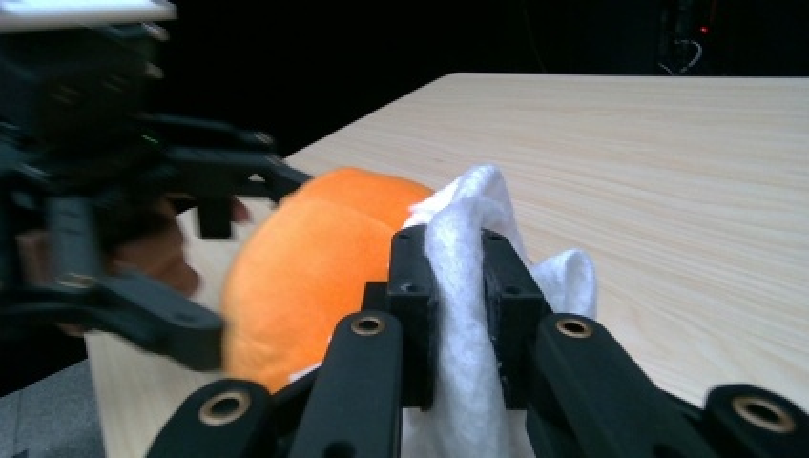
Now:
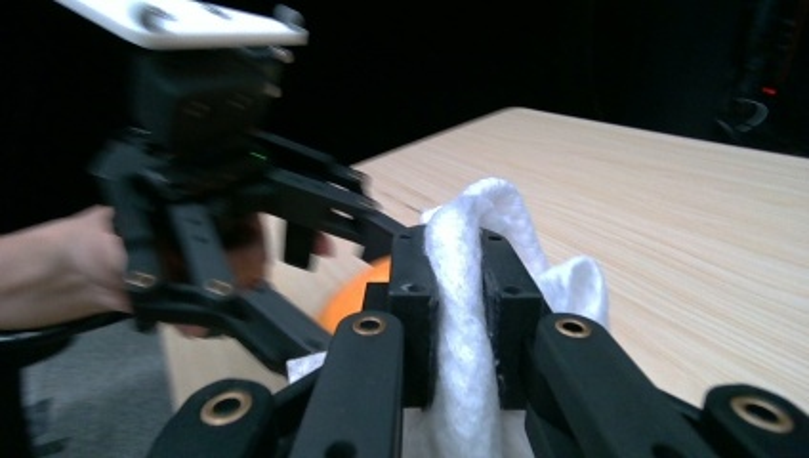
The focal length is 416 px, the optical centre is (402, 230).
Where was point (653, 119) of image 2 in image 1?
[597, 72]
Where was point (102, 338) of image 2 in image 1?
[74, 379]
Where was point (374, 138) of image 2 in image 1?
[318, 127]
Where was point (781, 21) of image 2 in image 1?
out of view
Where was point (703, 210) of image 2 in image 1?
[633, 141]
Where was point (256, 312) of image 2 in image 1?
moved
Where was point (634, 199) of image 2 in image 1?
[567, 141]
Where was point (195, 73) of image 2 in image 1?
moved
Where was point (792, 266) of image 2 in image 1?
[718, 179]
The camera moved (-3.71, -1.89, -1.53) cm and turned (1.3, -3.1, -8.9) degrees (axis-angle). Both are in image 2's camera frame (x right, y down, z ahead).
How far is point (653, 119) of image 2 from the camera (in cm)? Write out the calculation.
In image 1: (597, 72)
Lens distortion: small
Without the rotation = (597, 72) rotated by (-1.3, 3.1, 8.9) degrees = (646, 113)
Parallax in x = 646 − 653 = -7 px, too small to triangulate
Estimated depth ≈ 149.2 cm
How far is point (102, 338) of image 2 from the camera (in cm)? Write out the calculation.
In image 1: (74, 379)
Lens distortion: small
Without the rotation = (74, 379) rotated by (-1.3, 3.1, 8.9) degrees = (88, 334)
Parallax in x = 88 − 102 = -14 px
Pixels from centre = 88 − 402 = -314 px
Depth = (focal length × move right − pixels from centre × move ahead) ÷ parallax = (416 × (-3.71) − (-314) × (-1.53)) ÷ (-14) = (-1543.36 − 480.42) ÷ (-14) = -2023.78 ÷ (-14) = 144.6 cm
